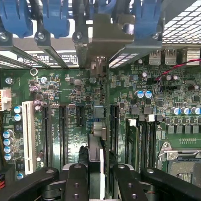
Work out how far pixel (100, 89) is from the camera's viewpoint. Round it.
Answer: Roughly 20cm from the viewpoint.
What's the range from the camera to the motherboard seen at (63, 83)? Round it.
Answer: Close to 20cm.
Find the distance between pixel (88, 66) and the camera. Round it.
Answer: Close to 18cm.
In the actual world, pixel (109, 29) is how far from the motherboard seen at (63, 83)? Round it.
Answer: Somewhere around 13cm.
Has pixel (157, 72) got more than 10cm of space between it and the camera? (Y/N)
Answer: Y
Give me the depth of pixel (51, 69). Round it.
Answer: That's 19cm.
